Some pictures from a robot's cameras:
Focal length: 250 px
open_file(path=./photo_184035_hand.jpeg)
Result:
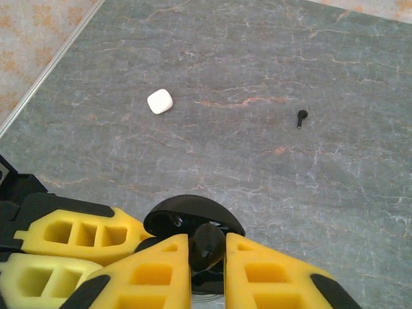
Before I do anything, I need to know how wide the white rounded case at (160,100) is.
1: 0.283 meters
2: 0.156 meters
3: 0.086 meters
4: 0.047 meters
4
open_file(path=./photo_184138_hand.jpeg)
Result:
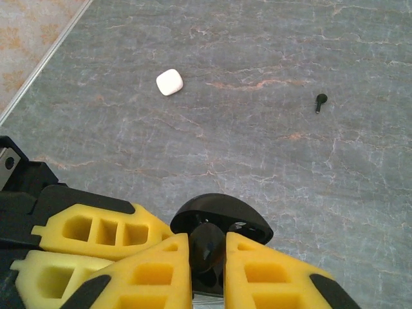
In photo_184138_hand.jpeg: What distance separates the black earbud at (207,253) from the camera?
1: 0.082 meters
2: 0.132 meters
1
